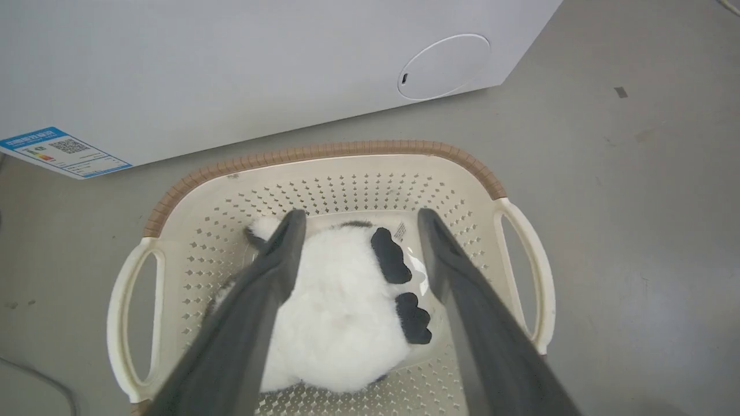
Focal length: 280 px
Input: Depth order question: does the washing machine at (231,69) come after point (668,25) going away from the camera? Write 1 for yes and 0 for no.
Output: 0
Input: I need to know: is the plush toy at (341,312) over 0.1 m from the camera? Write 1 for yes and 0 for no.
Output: 1
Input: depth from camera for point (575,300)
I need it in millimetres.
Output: 357 mm
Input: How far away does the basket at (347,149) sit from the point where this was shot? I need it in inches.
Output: 9.7 in
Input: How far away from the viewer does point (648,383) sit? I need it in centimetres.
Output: 32.5 cm
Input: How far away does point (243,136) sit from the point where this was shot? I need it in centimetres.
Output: 37.3 cm
